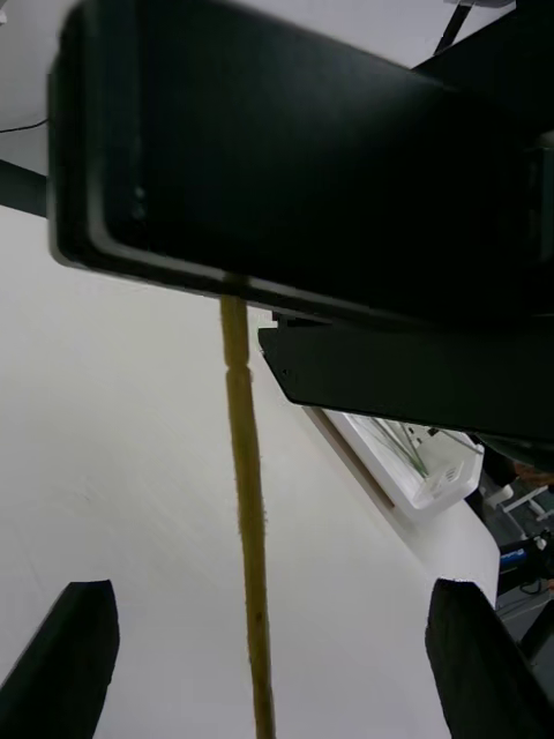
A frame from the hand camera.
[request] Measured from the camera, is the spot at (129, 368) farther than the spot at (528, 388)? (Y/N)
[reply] Y.
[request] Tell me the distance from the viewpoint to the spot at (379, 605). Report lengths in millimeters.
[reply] 486
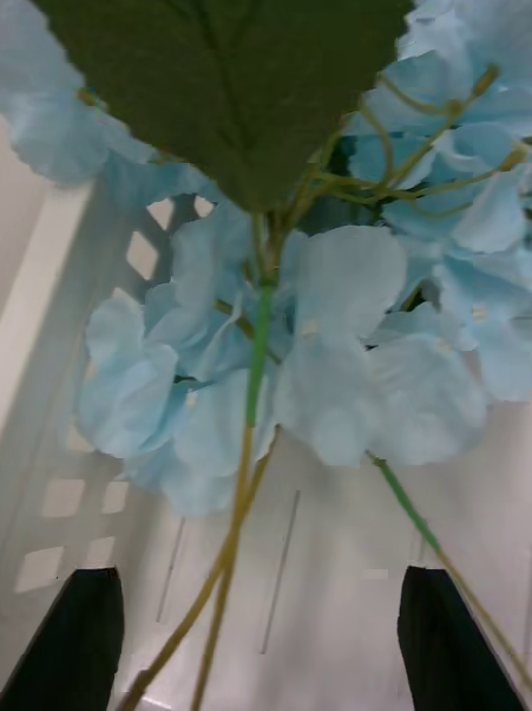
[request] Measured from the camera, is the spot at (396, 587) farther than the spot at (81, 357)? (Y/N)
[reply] Y.
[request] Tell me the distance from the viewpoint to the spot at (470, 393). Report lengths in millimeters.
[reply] 131
